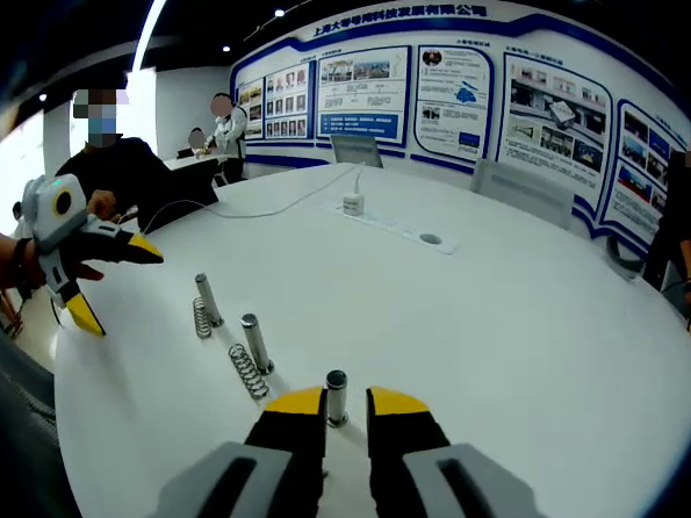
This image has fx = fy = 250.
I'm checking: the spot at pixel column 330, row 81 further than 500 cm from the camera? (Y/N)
N

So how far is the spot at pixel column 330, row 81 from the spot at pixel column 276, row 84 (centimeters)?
Looks like 108.4 cm.

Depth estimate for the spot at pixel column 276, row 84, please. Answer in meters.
Somewhere near 2.778 m.

